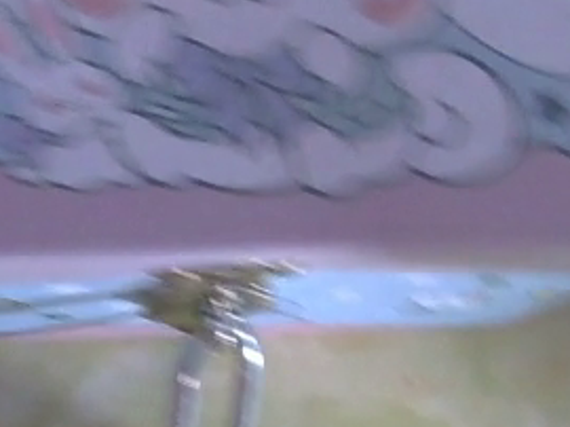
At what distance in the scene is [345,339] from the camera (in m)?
0.192

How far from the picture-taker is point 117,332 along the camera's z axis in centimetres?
17.9

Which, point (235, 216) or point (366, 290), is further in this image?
point (366, 290)

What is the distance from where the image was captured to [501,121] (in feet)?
0.427

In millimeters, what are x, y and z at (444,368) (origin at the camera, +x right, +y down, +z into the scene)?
(36, 36, 195)

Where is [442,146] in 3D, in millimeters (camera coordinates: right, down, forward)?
(22, -9, 126)

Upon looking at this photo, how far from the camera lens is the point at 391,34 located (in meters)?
0.130

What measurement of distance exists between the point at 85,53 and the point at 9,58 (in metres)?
0.011

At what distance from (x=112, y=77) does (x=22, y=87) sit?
13 mm

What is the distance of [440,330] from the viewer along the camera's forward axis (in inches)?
7.80

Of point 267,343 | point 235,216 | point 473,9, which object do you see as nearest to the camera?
point 235,216

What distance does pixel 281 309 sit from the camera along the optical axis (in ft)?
0.534

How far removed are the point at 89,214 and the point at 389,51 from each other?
5.1cm

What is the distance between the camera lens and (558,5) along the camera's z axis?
139 mm

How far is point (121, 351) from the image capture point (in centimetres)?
17.8

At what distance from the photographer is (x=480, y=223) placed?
0.124 m

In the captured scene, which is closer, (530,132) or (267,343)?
(530,132)

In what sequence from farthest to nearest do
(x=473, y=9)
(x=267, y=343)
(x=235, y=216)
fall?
(x=267, y=343)
(x=473, y=9)
(x=235, y=216)

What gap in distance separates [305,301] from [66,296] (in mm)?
45

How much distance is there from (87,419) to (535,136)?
0.342 ft

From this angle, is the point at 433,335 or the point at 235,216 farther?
the point at 433,335

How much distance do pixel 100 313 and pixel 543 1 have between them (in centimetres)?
9.1

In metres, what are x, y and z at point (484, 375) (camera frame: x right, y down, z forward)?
(0.046, 0.038, 0.197)
